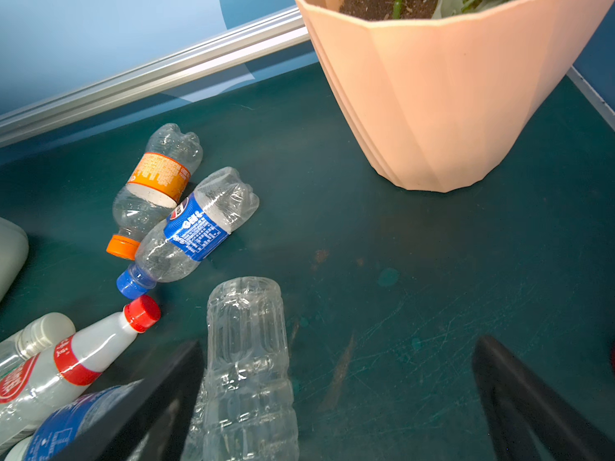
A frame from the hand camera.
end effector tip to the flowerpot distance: 13.4 cm.
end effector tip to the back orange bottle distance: 30.9 cm.
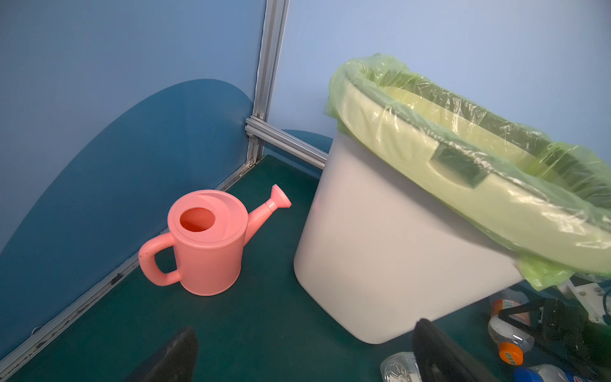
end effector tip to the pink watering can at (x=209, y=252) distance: 19.0 cm.
